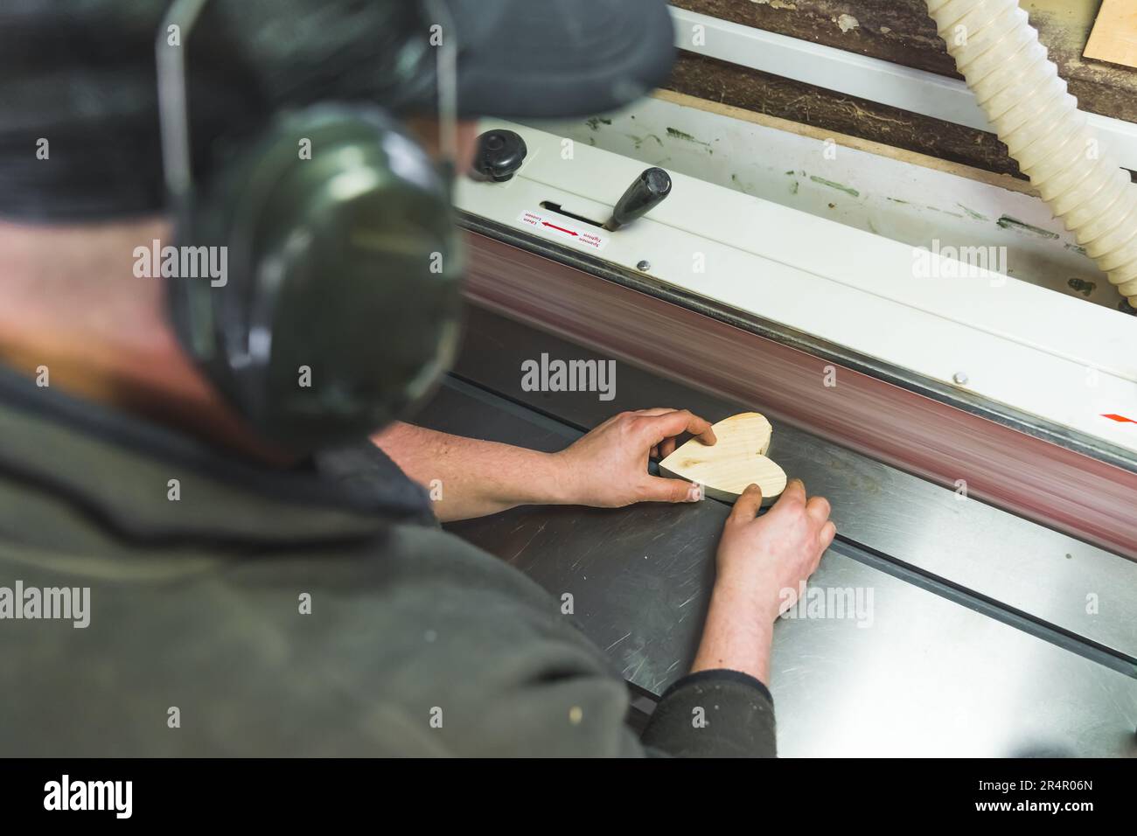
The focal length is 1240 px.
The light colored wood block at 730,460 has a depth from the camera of 81 centimetres.
